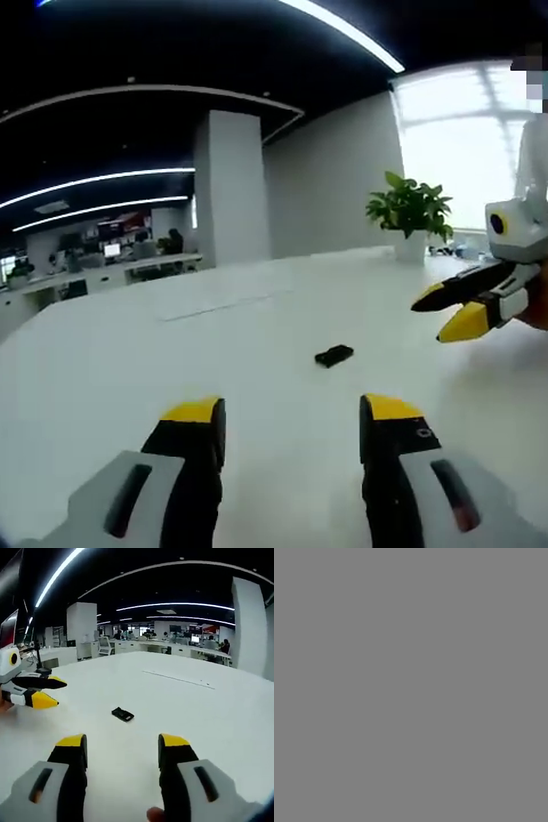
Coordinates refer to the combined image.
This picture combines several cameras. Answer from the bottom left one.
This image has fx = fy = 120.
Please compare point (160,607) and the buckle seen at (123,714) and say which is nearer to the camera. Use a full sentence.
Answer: In this photo, of point (160,607) and the buckle seen at (123,714), the one closer to the camera is the buckle seen at (123,714).
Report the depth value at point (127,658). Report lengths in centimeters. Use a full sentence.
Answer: The distance from the camera to point (127,658) is 78.6 cm.
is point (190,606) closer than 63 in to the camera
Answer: No.
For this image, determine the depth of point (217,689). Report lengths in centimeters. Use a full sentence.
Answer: In camera coordinates, point (217,689) has a depth of 36.2 cm.
